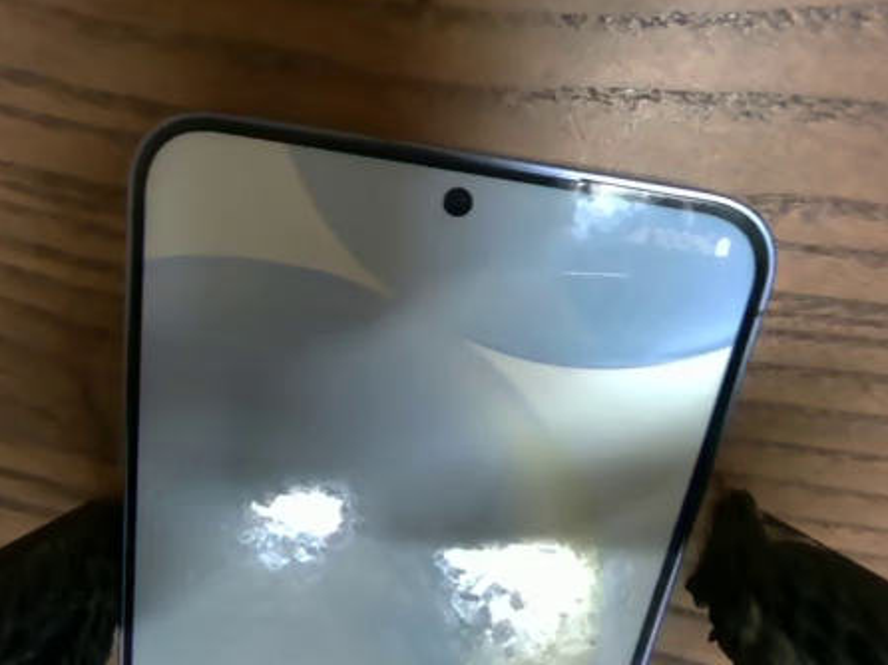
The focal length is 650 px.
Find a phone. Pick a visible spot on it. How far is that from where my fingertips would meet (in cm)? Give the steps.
Where the fingertips would meet: at (423, 536), depth ≈ 9.5 cm
Phone: at (429, 387), depth ≈ 8.1 cm
Ahead = object depth - fingertip depth = 8.1 - 9.5 = -1.4 cm
Right of the fingertips ≈ 0.1 cm
Down from the fingertips ≈ -2.4 cm
Straight-line distance = √(ahead² + right² + down²) = √((-1.4)² + 0.1² + (-2.4)²) = 2.8 cm
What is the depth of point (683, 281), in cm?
7.5
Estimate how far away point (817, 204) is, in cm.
8.3
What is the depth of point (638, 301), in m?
0.076
